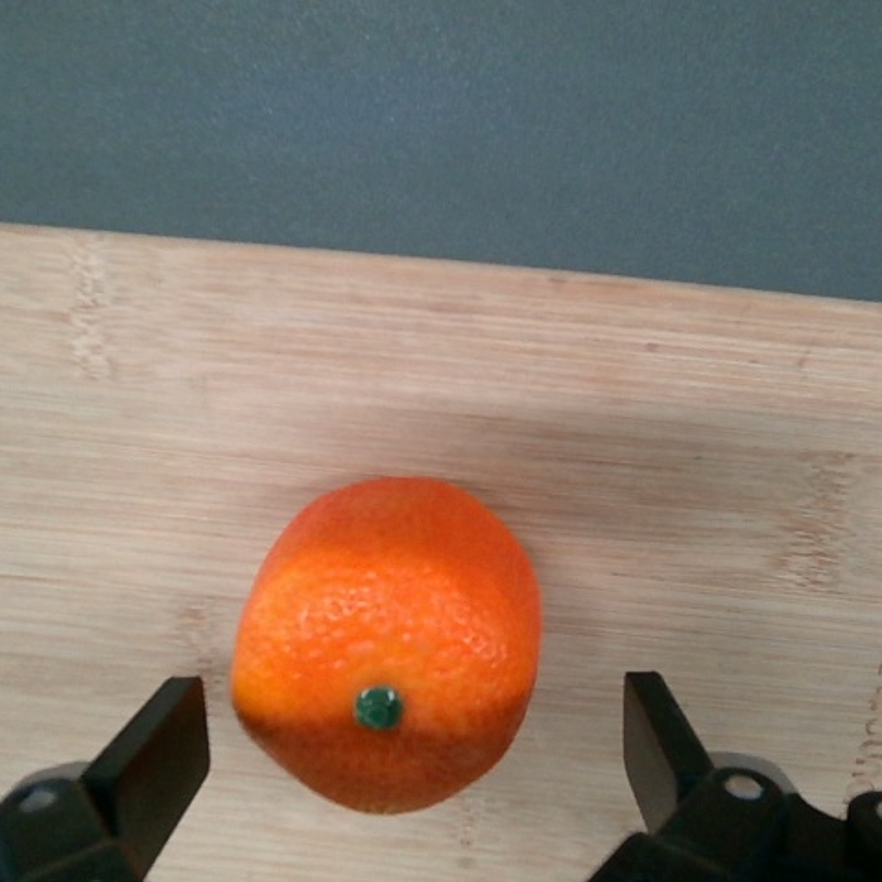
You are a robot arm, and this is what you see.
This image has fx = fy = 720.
How much distance separates the camera from the orange? Roughly is fine.
13 centimeters
in my own camera frame should I move up or down so I'm pointing straight at the orange
up
